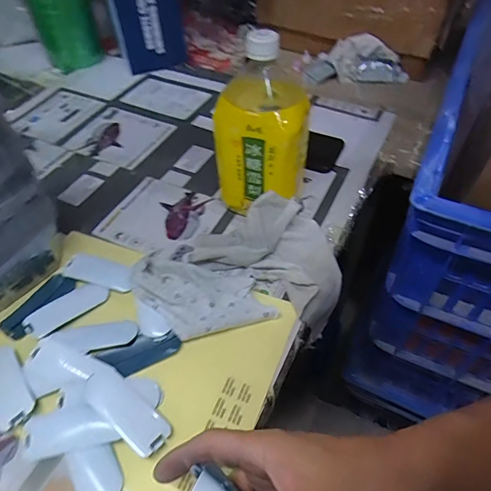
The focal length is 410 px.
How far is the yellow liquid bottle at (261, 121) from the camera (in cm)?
45.0
